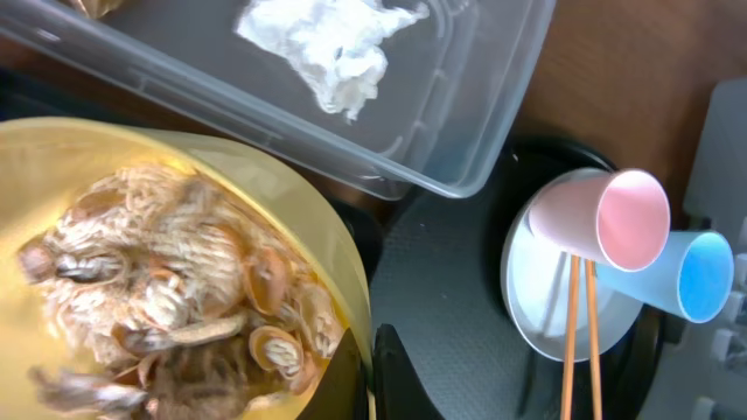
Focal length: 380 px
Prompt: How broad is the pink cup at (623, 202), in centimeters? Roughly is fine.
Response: 7

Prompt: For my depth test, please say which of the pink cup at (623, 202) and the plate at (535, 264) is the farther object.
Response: plate

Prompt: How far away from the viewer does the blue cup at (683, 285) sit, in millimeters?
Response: 332

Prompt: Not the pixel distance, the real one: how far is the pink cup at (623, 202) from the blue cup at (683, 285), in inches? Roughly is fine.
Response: 4

